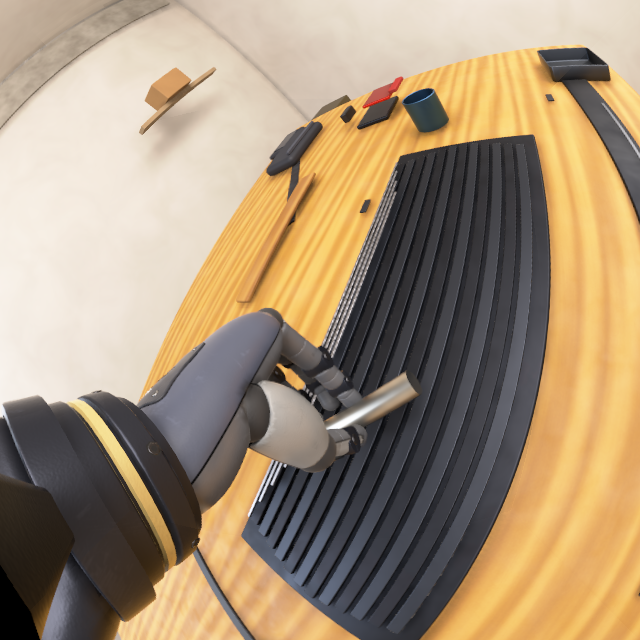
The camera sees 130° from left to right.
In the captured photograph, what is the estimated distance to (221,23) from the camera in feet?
4.28

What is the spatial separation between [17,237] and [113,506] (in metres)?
1.91

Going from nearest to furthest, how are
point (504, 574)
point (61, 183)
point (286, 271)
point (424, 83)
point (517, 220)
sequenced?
point (504, 574) → point (517, 220) → point (286, 271) → point (424, 83) → point (61, 183)

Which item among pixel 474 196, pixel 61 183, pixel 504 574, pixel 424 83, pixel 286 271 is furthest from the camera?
pixel 61 183

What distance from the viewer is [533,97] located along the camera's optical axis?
0.900 feet

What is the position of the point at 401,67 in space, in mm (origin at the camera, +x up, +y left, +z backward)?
(1847, -596, -1415)

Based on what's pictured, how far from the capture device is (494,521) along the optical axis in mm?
130

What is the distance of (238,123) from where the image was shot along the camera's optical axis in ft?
5.82

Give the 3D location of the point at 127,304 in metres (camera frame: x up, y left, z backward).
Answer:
(0.094, 1.167, -1.434)

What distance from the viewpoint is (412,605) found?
12.1 centimetres

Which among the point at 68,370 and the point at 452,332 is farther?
the point at 68,370

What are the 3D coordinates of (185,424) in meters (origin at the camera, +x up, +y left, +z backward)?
(-0.030, 0.038, -0.070)

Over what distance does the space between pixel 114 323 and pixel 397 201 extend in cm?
170.5

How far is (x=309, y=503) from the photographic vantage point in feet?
0.72

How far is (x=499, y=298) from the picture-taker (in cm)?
20.0

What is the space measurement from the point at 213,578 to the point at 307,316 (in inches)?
15.49

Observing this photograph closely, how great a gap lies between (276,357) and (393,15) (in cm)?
227.3

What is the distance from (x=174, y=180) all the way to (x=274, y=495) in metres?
1.92

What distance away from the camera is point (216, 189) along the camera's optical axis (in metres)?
1.76

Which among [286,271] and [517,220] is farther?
[286,271]

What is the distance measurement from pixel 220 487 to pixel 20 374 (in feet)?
6.30

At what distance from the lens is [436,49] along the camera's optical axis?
116.3 centimetres

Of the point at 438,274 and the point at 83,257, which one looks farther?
the point at 83,257
